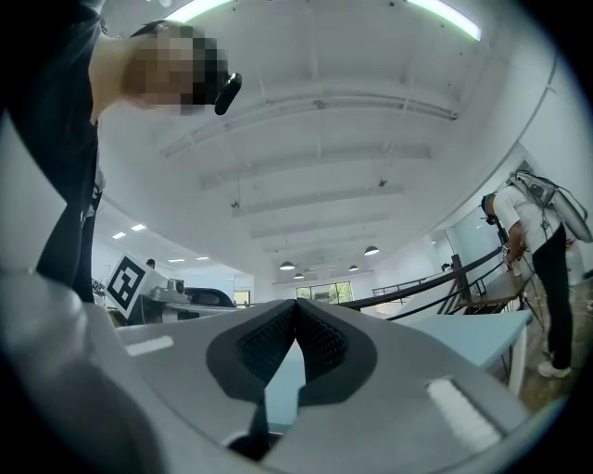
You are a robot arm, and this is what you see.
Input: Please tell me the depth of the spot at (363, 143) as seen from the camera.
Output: 2.48 metres
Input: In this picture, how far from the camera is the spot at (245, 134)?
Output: 2.11 metres
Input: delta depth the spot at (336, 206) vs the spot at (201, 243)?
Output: 1.09 metres
